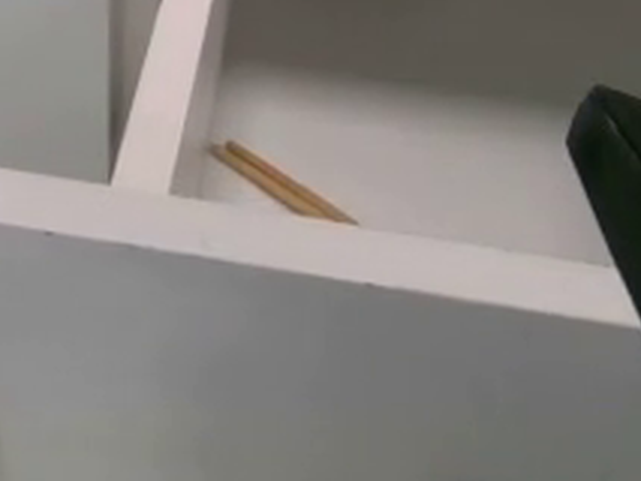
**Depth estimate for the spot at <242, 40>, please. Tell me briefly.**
It's about 49.8 cm away.

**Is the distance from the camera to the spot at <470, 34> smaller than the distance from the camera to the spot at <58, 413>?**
Nope

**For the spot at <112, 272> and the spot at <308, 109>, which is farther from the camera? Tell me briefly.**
The spot at <308, 109> is more distant.

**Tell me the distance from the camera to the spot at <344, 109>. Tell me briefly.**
Approximately 48.3 cm.

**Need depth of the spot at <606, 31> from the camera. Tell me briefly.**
I'd estimate 54.6 cm.

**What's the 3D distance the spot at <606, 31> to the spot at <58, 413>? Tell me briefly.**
They're about 38.6 cm apart.

